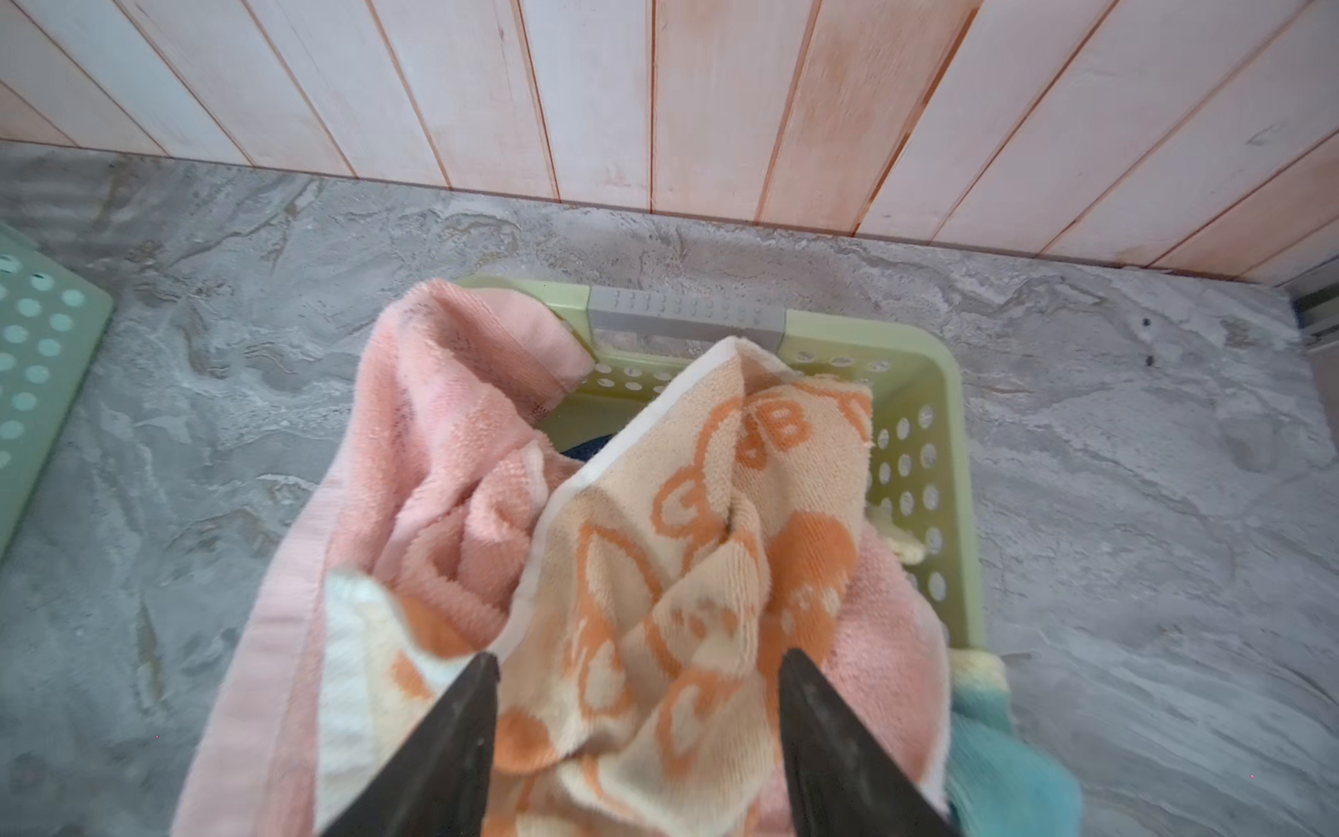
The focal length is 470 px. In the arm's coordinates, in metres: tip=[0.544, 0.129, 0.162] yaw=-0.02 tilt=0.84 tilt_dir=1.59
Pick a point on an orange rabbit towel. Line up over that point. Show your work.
Orange rabbit towel: pixel (695, 507)
Going straight down, the gripper lands at: (641, 660)
Offset right in the picture ≈ 0.016 m
Offset up in the picture ≈ 0.038 m
Picture right, in the arm's axes = (cos(yaw), sin(yaw)) = (cos(-0.02), sin(-0.02)) = (1.000, -0.020)
Picture up, in the arm's axes = (-sin(yaw), cos(yaw)) = (0.020, 1.000)
Move = offset right * picture right + offset up * picture up = 0.016 * (1.000, -0.020) + 0.038 * (0.020, 1.000) = (0.017, 0.038) m
New position = tip + move = (0.544, 0.129) + (0.017, 0.038) = (0.561, 0.167) m
Distance to move = sqrt(0.017^2 + 0.038^2) = 0.042 m
Already lined up (within 0.02 m)? 0.042 >= 0.02, so no
